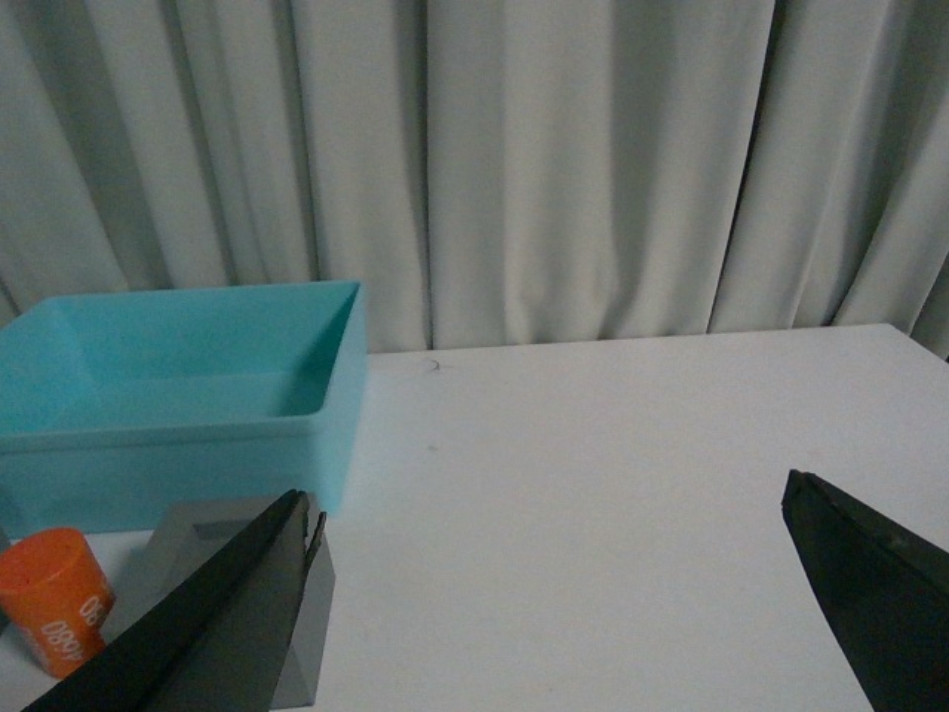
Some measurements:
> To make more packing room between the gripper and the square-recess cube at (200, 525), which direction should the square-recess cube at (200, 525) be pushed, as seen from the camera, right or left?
left
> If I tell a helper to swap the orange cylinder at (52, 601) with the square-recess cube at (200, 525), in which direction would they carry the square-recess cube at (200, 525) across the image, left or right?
left
